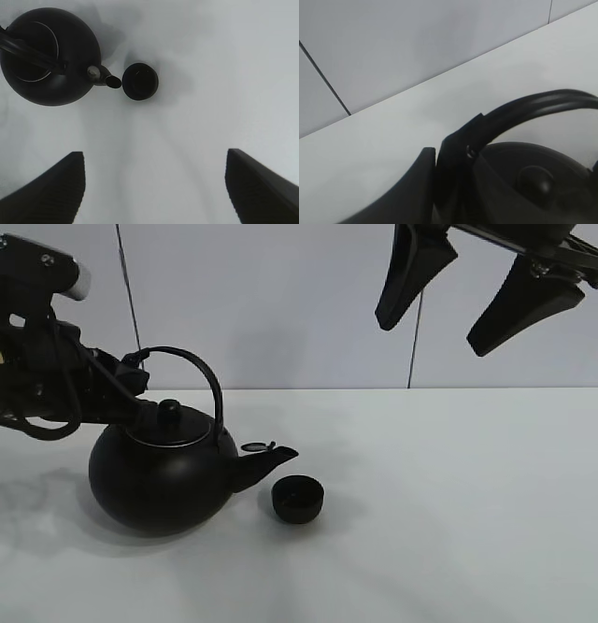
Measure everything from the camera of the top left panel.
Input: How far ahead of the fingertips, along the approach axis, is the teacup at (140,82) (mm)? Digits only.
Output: 231
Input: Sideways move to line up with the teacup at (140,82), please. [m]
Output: left by 0.014
